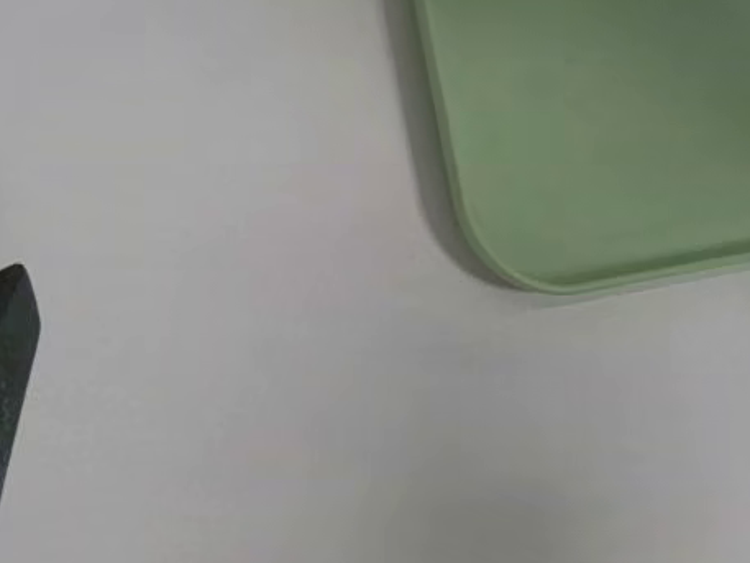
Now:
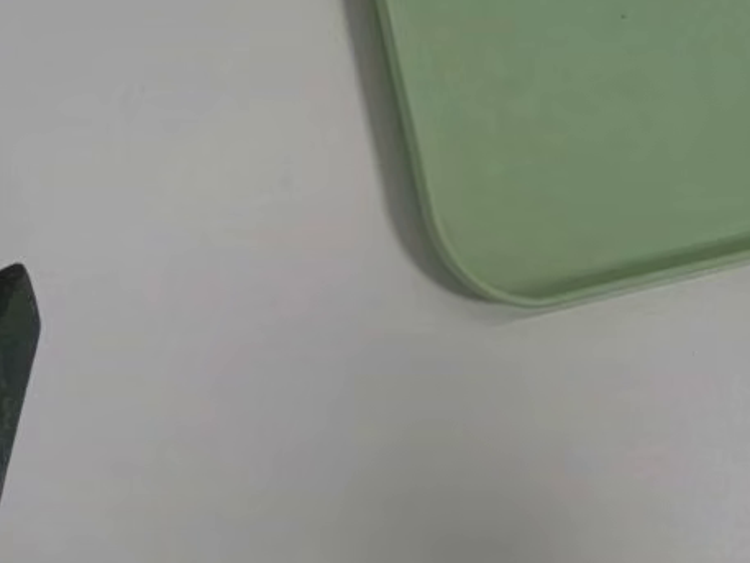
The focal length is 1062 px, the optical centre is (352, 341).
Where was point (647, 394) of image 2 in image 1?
[665, 389]
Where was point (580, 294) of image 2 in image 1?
[601, 286]
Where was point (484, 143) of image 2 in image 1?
[511, 139]
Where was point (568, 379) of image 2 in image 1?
[588, 371]
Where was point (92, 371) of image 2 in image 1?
[127, 341]
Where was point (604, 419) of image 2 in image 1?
[623, 411]
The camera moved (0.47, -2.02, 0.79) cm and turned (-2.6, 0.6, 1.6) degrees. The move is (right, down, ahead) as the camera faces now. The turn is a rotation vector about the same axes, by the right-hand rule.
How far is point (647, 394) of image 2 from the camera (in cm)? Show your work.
In image 1: (665, 389)
Lens distortion: small
Corrected for the turn = (665, 389) rotated by (2.6, -0.6, -1.6) degrees = (653, 332)
Disparity in y = 332 - 394 = -62 px
Pixels from centre = 332 - 341 = -9 px
Depth = (focal length * move down - pixels from centre * move ahead) / disparity = (1062 * (-2.02) - (-9) * 0.79) / (-62) = (-2145.24 - (-7.11)) / (-62) = -2138.13 / (-62) = 34.5 cm
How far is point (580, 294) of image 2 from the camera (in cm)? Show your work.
In image 1: (601, 286)
Lens distortion: small
Corrected for the turn = (601, 286) rotated by (2.6, -0.6, -1.6) degrees = (588, 231)
Disparity in y = 231 - 294 = -63 px
Pixels from centre = 231 - 341 = -110 px
Depth = (focal length * move down - pixels from centre * move ahead) / disparity = (1062 * (-2.02) - (-110) * 0.79) / (-63) = (-2145.24 - (-86.9)) / (-63) = -2058.34 / (-63) = 32.7 cm
